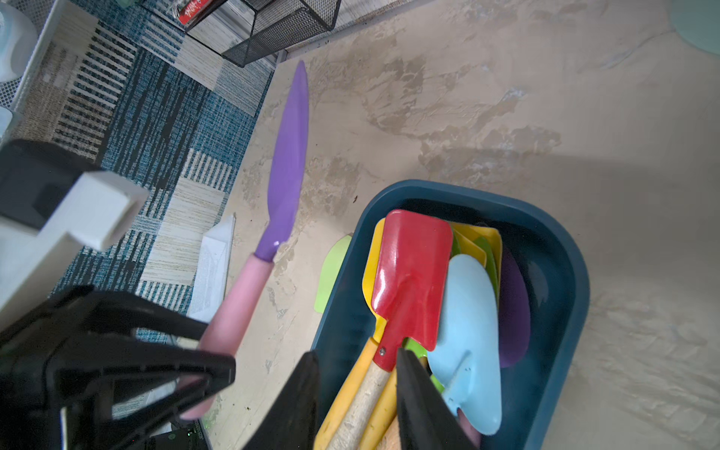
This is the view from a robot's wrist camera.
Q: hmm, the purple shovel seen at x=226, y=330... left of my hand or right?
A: Pretty sure it's left.
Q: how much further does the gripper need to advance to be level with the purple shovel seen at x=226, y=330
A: Roughly 4.8 centimetres ahead of the tips.
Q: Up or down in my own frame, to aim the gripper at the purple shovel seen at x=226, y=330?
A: Move down.
